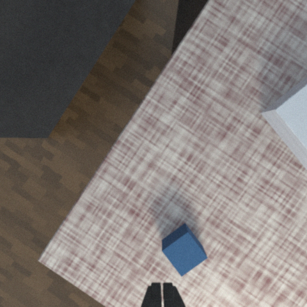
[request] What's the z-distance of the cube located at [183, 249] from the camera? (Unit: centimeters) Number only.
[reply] 34.1
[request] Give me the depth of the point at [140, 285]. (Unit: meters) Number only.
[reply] 0.383
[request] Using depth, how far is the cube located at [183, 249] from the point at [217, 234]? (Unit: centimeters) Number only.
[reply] 6.0
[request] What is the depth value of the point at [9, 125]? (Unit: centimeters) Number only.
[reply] 78.6
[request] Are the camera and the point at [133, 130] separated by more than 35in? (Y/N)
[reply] N
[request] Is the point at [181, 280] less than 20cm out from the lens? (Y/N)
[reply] N
